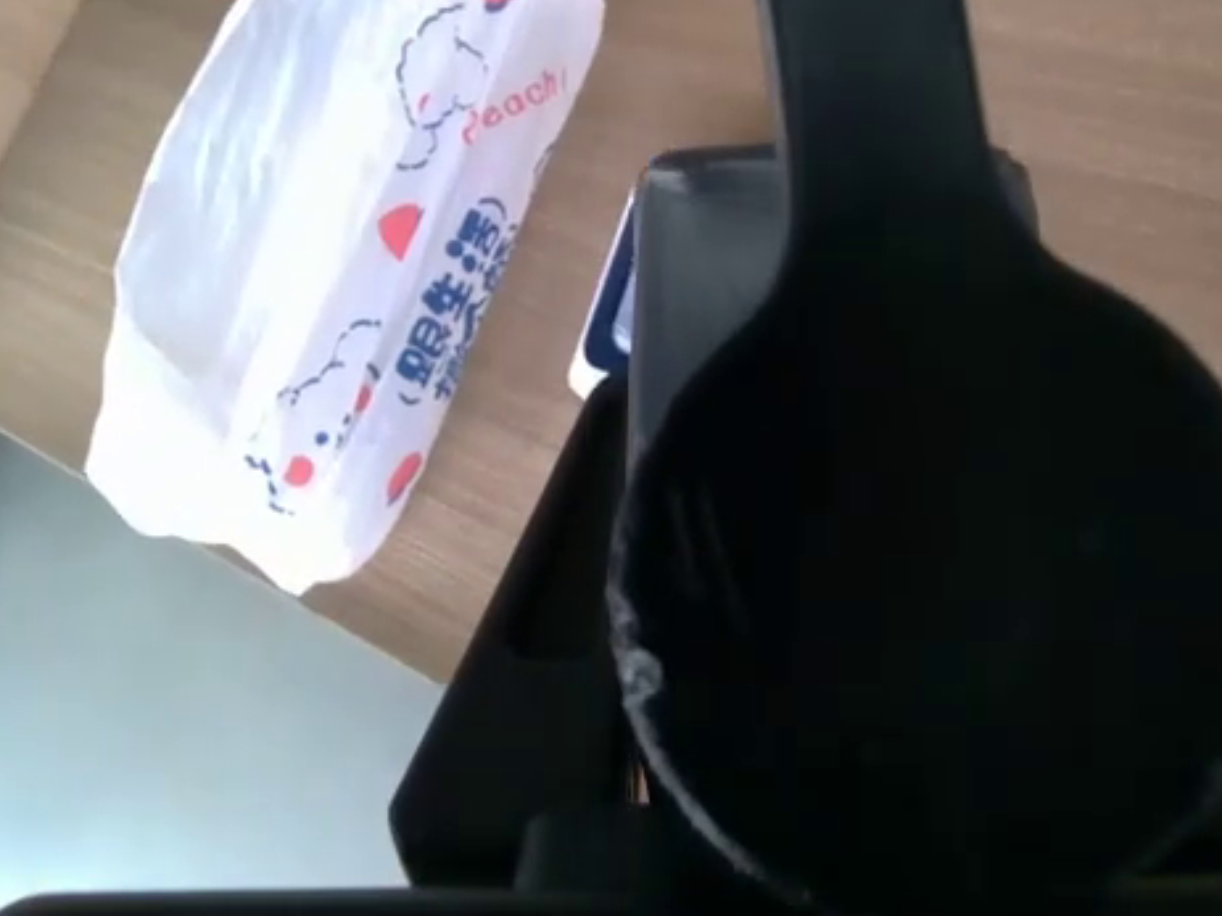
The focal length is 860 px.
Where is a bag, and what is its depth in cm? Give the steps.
Position in the image: (323, 98)
Edge pixels: (154, 161), (489, 299)
Apparent span = sqrt((489 - 154)^2 + (299 - 161)^2) = 362 px
Actual span: about 18.9 cm
Distance = focal length * actual span / apparent span = 860 * 18.9 / 362 = 44.9 cm
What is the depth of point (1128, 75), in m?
0.419
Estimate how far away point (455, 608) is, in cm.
45.0
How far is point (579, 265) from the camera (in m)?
0.483
